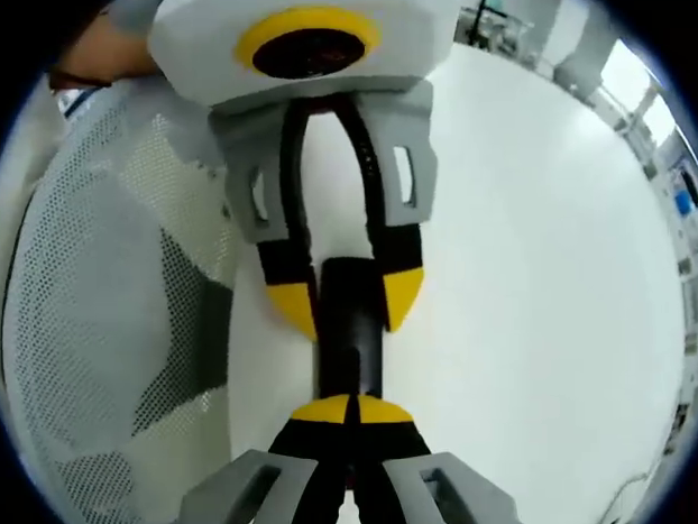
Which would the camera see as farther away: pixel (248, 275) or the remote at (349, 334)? Pixel (248, 275).
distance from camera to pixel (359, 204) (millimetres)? 180 mm.
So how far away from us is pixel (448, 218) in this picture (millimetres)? 176 mm.
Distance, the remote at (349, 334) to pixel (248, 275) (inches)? 3.4 in.
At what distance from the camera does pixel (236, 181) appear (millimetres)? 92 mm.
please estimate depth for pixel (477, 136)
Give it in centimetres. 21.3 cm.
